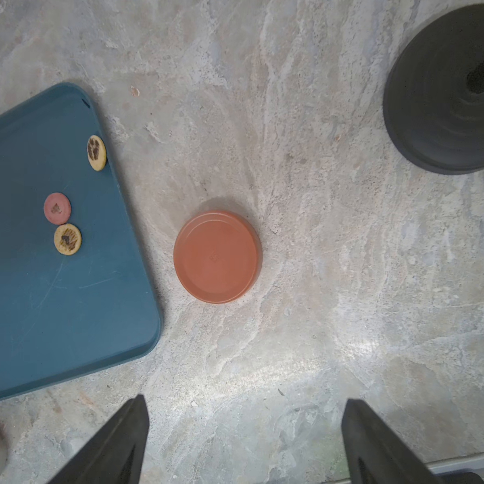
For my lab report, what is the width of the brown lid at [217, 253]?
8.4cm.

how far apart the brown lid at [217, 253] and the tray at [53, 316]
20.5cm.

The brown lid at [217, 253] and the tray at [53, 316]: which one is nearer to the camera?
The brown lid.

